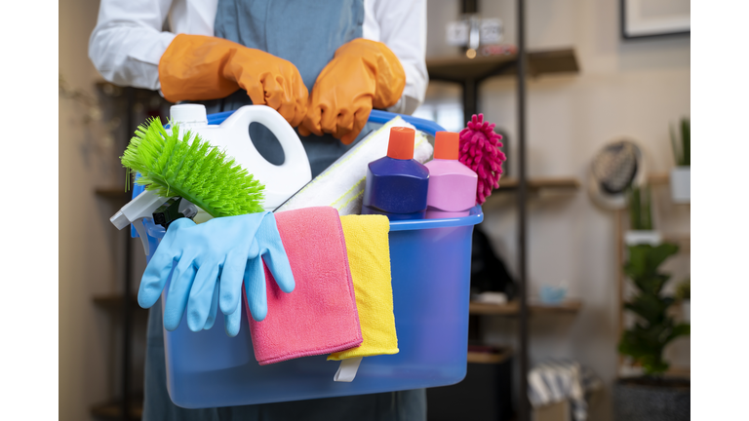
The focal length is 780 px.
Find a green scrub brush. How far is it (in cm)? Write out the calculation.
Location: (191, 171)
Opposite edges: (130, 141), (262, 209)
Size in the image = sqrt((262 - 130)^2 + (209 - 141)^2) = 148 px
Physical size ≈ 15.3 cm
Depth = focal length * physical size / size in the image = 780 * 15.3 / 148 = 80.6 cm
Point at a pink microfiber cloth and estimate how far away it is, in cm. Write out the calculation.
Location: (312, 292)
Opposite edges: (298, 357), (322, 207)
Size in the image = sqrt((322 - 298)^2 + (357 - 207)^2) = 152 px
Physical size ≈ 15.6 cm
Depth = focal length * physical size / size in the image = 780 * 15.6 / 152 = 80.1 cm
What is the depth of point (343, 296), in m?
0.808
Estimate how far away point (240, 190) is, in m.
0.829
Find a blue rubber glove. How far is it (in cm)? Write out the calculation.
Location: (214, 271)
Opposite edges: (137, 298), (282, 246)
Size in the image = sqrt((282 - 137)^2 + (298 - 246)^2) = 154 px
Physical size ≈ 14.6 cm
Depth = focal length * physical size / size in the image = 780 * 14.6 / 154 = 73.9 cm
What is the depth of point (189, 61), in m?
1.026
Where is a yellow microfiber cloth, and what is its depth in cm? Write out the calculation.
Location: (371, 285)
Opposite edges: (367, 216), (374, 355)
Size in the image = sqrt((374 - 367)^2 + (355 - 216)^2) = 139 px
Physical size ≈ 14.9 cm
Depth = focal length * physical size / size in the image = 780 * 14.9 / 139 = 83.6 cm
